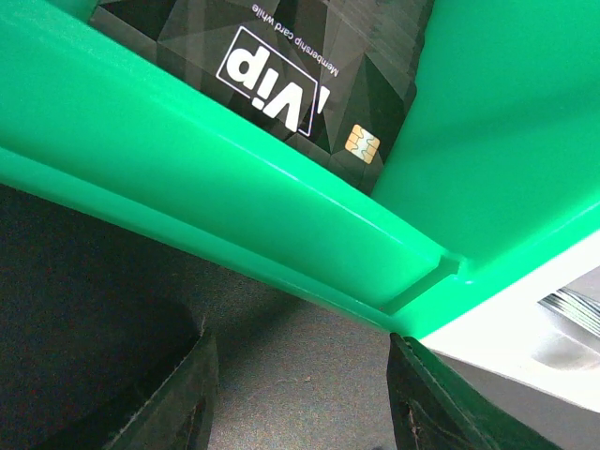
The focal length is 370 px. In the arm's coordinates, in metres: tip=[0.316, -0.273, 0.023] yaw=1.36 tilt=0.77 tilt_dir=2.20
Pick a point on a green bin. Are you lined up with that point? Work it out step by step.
Green bin: at (234, 197)
Where the gripper would land if it went straight down: (273, 343)
Error right in the image ≈ -0.030 m
Error up in the image ≈ 0.035 m
Image right, in the arm's axes = (cos(yaw), sin(yaw)) = (cos(1.36), sin(1.36)) = (0.209, 0.978)
Image up, in the arm's axes = (-sin(yaw), cos(yaw)) = (-0.978, 0.209)
Move = error right * image right + error up * image up = -0.030 * (0.209, 0.978) + 0.035 * (-0.978, 0.209) = (-0.041, -0.022) m
Goal = tip + move = (0.316, -0.273) + (-0.041, -0.022) = (0.275, -0.295) m
Distance to move = sqrt((-0.041)^2 + (-0.022)^2) = 0.047 m
Lined up (within 0.02 m)? 0.047 >= 0.02, so no
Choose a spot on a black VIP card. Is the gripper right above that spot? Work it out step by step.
Black VIP card: at (291, 69)
Where the gripper would land if it went straight down: (273, 343)
Error right in the image ≈ -0.006 m, after correcting for the viewing angle (in raw pixels, the point is right of the landing spot)
Error up in the image ≈ 0.074 m
Image right, in the arm's axes = (cos(yaw), sin(yaw)) = (cos(1.36), sin(1.36)) = (0.209, 0.978)
Image up, in the arm's axes = (-sin(yaw), cos(yaw)) = (-0.978, 0.209)
Move = error right * image right + error up * image up = -0.006 * (0.209, 0.978) + 0.074 * (-0.978, 0.209) = (-0.074, 0.010) m
Goal = tip + move = (0.316, -0.273) + (-0.074, 0.010) = (0.242, -0.263) m
Distance to move = sqrt((-0.074)^2 + 0.010^2) = 0.075 m
Lined up (within 0.02 m)? 0.075 >= 0.02, so no
